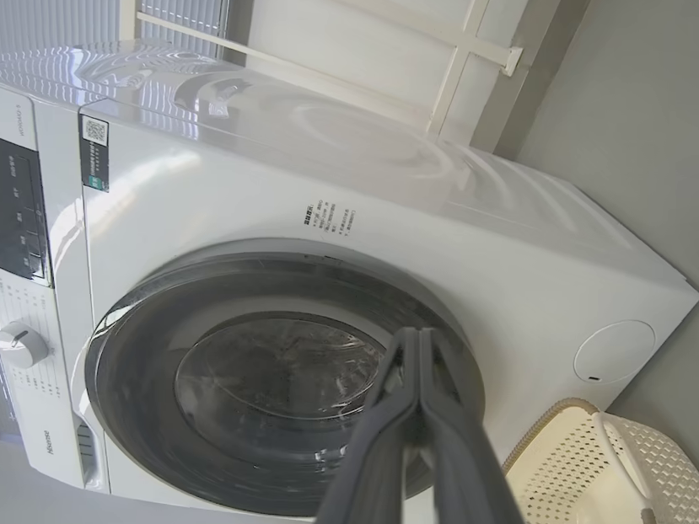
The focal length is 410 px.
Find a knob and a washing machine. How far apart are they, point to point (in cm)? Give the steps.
Knob: pixel (20, 345), depth ≈ 44.5 cm
Washing machine: pixel (406, 199), depth ≈ 40.7 cm
Offset across the image ≈ 45.6 cm
Depth offset = 44.5 - 40.7 = 3.8 cm
Distance = √(offset across the image² + depth offset²) = √(45.6² + 3.8²) = 45.8 cm
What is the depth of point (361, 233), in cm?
40.2
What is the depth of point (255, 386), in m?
0.534
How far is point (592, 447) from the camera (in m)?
0.548
